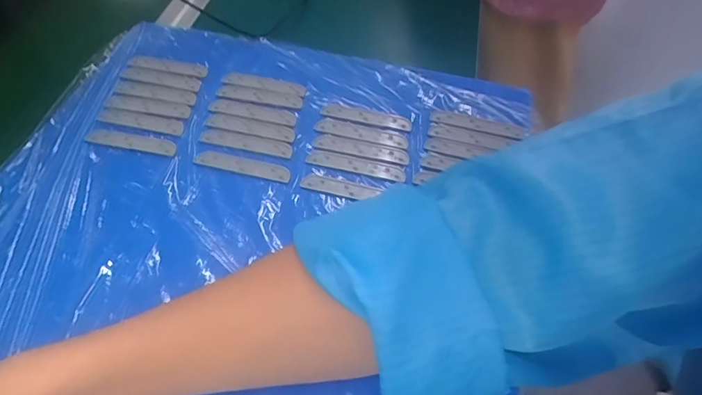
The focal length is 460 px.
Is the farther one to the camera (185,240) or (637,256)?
(185,240)

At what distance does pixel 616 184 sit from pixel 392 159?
18.2 centimetres

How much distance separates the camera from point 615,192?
211mm

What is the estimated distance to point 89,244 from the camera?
1.051ft

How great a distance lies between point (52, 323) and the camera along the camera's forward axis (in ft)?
0.943

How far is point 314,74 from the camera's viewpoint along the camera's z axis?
436 millimetres

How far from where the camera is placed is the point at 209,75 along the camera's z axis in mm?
432

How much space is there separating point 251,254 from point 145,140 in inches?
5.85

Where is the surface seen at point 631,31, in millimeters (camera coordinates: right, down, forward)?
(509, -301, 838)

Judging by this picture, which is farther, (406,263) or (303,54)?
(303,54)

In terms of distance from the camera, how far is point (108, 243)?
321mm

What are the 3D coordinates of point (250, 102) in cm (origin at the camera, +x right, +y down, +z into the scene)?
(-8.9, -8.4, 40.9)

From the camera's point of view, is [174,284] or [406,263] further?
[174,284]

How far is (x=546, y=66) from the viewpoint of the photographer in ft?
2.639

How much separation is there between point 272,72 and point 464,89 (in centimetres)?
17.7

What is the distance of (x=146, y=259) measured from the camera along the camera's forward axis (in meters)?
0.311

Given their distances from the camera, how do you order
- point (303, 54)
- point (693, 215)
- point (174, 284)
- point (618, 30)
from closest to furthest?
point (693, 215) → point (174, 284) → point (303, 54) → point (618, 30)

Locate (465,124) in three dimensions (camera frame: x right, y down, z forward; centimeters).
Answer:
(9.7, -6.2, 39.2)

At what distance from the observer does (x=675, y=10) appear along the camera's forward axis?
2.843 feet

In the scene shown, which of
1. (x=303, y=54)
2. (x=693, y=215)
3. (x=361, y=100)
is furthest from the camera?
(x=303, y=54)

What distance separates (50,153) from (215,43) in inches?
7.37

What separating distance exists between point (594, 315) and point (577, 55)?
72.9 centimetres

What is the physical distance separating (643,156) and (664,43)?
0.932 meters
